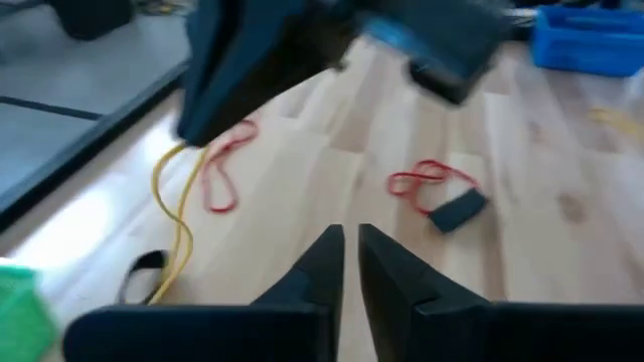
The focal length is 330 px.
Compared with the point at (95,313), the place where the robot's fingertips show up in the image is higher.
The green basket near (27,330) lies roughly 21.4 cm from the fingertips.
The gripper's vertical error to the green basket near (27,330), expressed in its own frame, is 9.2 cm down.
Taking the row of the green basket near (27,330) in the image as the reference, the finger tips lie above it.
